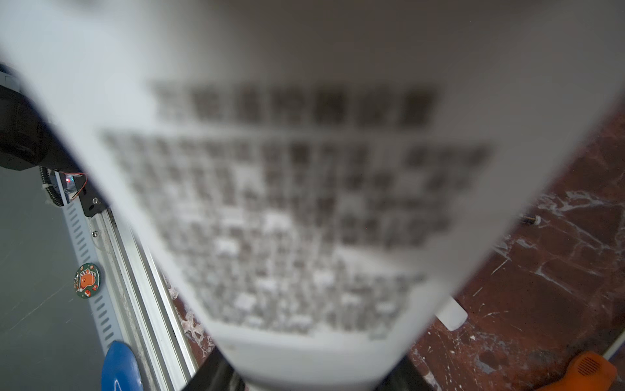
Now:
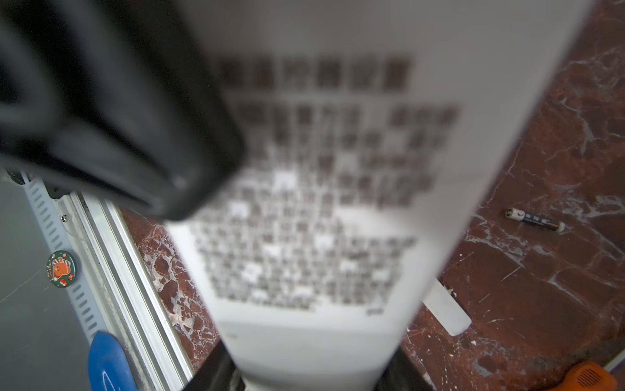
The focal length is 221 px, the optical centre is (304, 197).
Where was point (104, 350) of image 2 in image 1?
[118, 358]
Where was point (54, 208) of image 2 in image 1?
[86, 225]
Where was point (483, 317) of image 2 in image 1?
[479, 311]
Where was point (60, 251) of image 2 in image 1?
[87, 263]
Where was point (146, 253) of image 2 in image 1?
hidden
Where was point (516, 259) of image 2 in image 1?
[502, 253]
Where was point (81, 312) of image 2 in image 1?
[100, 322]
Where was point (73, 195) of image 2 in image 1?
[104, 213]
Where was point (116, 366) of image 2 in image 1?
[128, 374]
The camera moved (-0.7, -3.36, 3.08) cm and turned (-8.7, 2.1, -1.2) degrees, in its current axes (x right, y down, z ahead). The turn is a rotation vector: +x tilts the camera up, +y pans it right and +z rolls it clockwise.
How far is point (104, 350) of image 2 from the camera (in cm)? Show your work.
Match in image 1: (118, 358)
Lens distortion: small, but non-square pixels can throw off triangulation
Estimated depth ≈ 29.5 cm
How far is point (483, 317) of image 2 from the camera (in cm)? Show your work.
Match in image 1: (479, 311)
Lens distortion: small, but non-square pixels can throw off triangulation
Estimated depth ≈ 21.9 cm
